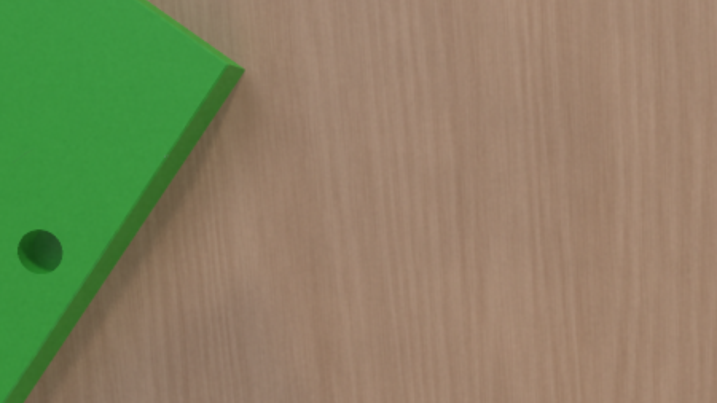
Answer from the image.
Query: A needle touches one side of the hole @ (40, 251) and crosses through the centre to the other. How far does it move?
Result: approx. 11 mm
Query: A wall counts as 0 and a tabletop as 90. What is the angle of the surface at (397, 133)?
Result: approx. 90 degrees
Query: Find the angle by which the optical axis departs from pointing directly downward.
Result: approx. 6 degrees
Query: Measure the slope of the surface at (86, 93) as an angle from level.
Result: approx. 0 degrees
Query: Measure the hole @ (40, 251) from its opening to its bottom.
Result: approx. 9 mm
